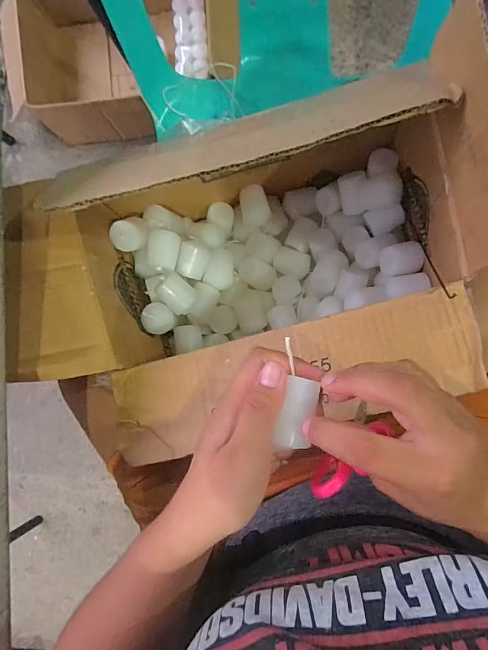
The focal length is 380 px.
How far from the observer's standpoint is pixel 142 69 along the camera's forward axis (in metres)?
0.551

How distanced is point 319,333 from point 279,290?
0.575ft

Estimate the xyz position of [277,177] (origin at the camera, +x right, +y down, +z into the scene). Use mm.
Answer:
(46, -186, 509)

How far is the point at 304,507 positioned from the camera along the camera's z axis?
331mm

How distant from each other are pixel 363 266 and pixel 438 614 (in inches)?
14.65

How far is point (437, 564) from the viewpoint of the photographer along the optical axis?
21.5cm

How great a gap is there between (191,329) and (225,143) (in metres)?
0.236

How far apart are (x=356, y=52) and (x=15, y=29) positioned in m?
0.811

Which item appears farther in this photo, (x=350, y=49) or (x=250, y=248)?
(x=350, y=49)

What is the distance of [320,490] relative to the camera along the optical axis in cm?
21.4

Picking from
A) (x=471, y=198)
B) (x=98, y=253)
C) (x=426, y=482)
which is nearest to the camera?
(x=426, y=482)

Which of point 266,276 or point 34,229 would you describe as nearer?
point 34,229

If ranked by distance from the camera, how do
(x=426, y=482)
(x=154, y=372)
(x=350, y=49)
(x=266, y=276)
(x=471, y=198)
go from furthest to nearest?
(x=350, y=49)
(x=266, y=276)
(x=154, y=372)
(x=471, y=198)
(x=426, y=482)

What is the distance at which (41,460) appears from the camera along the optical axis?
3.442ft

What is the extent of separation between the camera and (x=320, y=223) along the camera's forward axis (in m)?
0.521

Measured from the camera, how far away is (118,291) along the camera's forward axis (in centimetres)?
44.6

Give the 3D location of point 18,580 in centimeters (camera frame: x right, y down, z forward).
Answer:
(-60.2, 69.0, 99.2)

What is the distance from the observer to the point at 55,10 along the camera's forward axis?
3.493ft

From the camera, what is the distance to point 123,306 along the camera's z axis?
0.446 metres

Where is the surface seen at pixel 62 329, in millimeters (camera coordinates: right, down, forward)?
(-170, 8, 376)

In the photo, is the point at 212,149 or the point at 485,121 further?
the point at 212,149

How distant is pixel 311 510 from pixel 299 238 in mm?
354

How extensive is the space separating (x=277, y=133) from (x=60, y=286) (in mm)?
243
